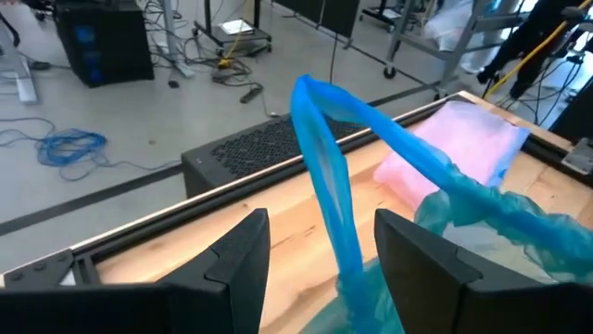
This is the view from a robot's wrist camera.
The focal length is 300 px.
- What is the depth value of the point at column 522, row 13? Spell it out.
- Two hundred thirty-four centimetres.
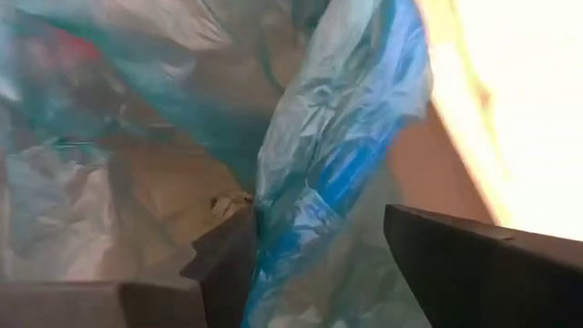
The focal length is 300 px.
- What is the depth value of the point at column 434, row 29? Spell it out.
- Thirty-six centimetres.
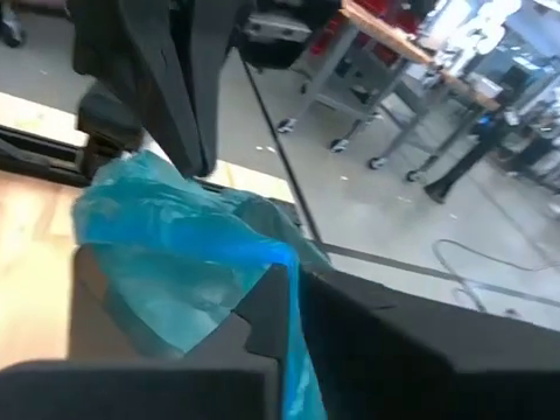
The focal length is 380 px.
- What is the depth value of the point at column 253, row 323? Spell it out.
- Seven centimetres.
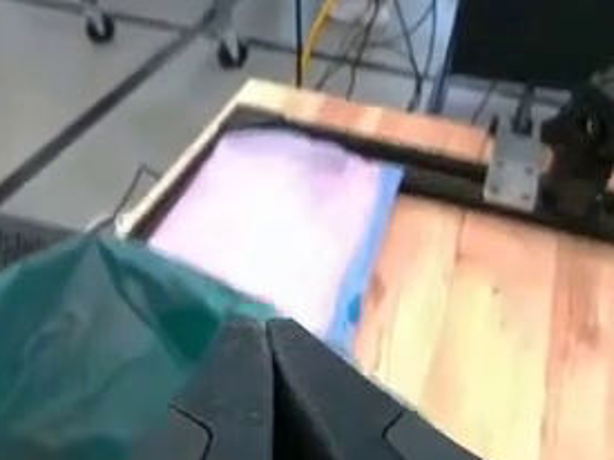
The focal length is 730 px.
- What is the depth value of the point at column 452, row 159? Spell it out.
- Eighty-four centimetres.
